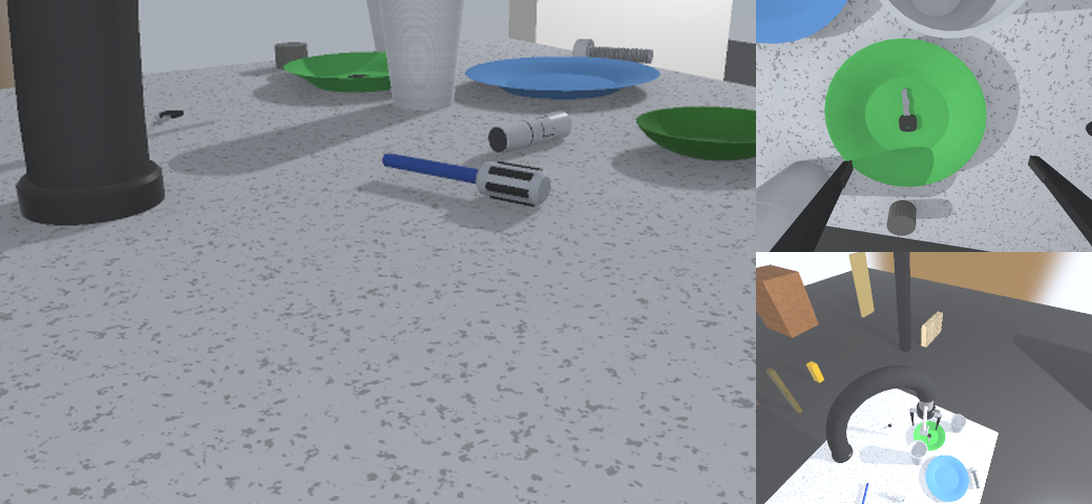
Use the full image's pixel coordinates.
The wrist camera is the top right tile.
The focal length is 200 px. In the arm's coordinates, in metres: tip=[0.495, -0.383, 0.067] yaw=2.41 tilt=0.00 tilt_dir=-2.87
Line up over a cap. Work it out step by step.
Cap: at (902, 218)
Where the gripper would land: (931, 103)
Gap right in the picture ≈ -0.038 m
Gap up in the picture ≈ -0.143 m
Picture right, in the arm's axes = (cos(yaw), sin(yaw)) = (cos(2.41), sin(2.41)) = (-0.744, 0.668)
Picture up, in the arm's axes = (-sin(yaw), cos(yaw)) = (-0.668, -0.744)
Move = gap right * picture right + gap up * picture up = -0.038 * (-0.744, 0.668) + (-0.143) * (-0.668, -0.744) = (0.124, 0.081) m
New position = tip + move = (0.495, -0.383) + (0.124, 0.081) = (0.619, -0.302) m
Length of the move = sqrt(0.124^2 + 0.081^2) = 0.148 m
Already lined up (within 0.02 m)? 0.148 >= 0.02, so no
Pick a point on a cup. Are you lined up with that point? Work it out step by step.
Cup: at (786, 197)
Where the gripper would land: (931, 103)
Gap right in the picture ≈ -0.137 m
Gap up in the picture ≈ -0.066 m
Picture right, in the arm's axes = (cos(yaw), sin(yaw)) = (cos(2.41), sin(2.41)) = (-0.744, 0.668)
Picture up, in the arm's axes = (-sin(yaw), cos(yaw)) = (-0.668, -0.744)
Move = gap right * picture right + gap up * picture up = -0.137 * (-0.744, 0.668) + (-0.066) * (-0.668, -0.744) = (0.146, -0.042) m
New position = tip + move = (0.495, -0.383) + (0.146, -0.042) = (0.641, -0.425) m
Length of the move = sqrt(0.146^2 + (-0.042)^2) = 0.152 m
Lined up (within 0.02 m)? 0.152 >= 0.02, so no
